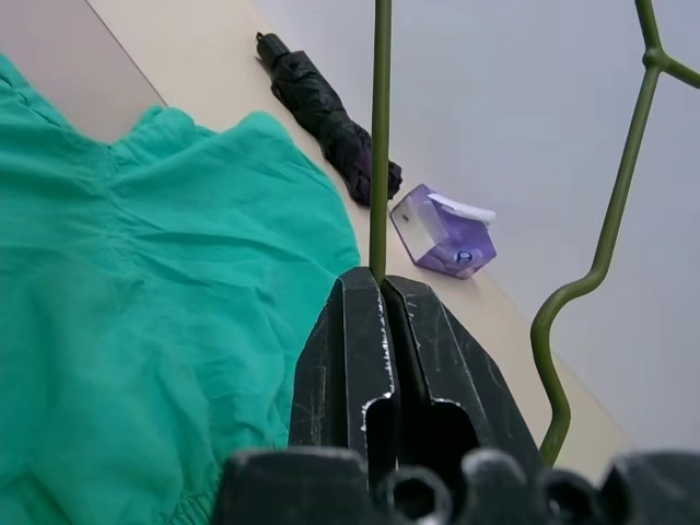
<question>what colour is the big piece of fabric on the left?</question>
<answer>It's a bright teal green.</answer>
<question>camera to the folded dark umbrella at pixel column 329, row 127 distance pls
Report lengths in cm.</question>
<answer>55 centimetres</answer>
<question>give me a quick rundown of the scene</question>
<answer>A black gripper points into the scene from the bottom, with a thin green rod at its jaw tips and another bent green rod off to the right. Past it, on a pale surface, there's a crumpled green garment, a folded dark umbrella and a small purple tissue pack or box. The background on the right is a plain light grey.</answer>
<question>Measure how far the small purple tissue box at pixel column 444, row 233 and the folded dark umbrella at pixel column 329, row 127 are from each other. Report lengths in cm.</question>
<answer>20 centimetres</answer>
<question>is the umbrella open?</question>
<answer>No, the umbrella is folded up.</answer>
